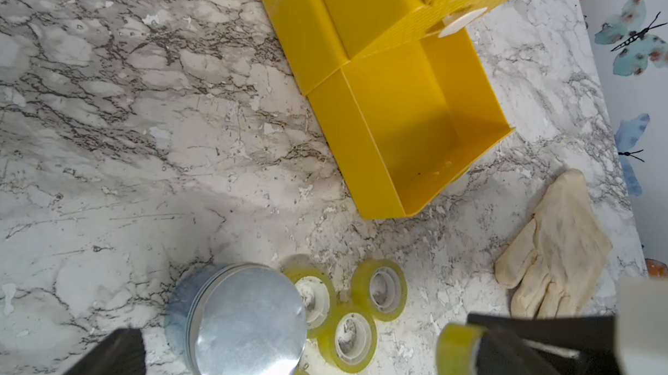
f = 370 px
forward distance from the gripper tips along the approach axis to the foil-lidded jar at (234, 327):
6.3 cm
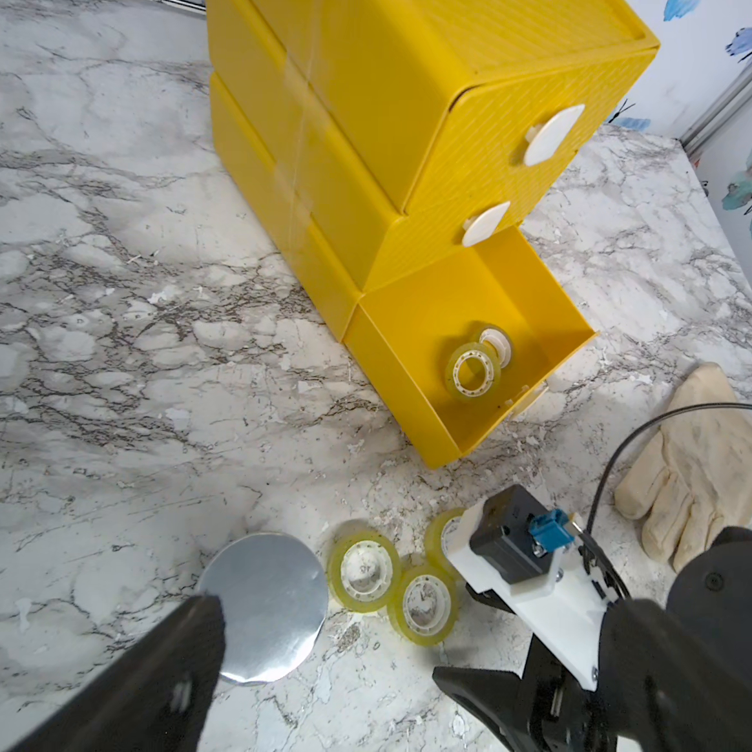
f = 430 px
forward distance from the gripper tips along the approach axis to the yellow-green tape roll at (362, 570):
15.2 cm
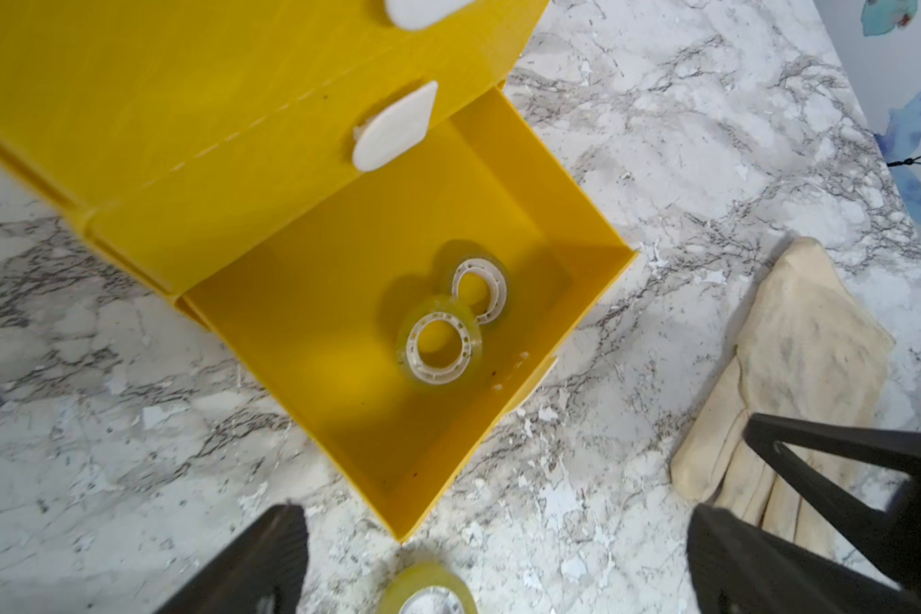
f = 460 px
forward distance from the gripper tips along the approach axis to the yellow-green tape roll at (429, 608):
7.5 cm
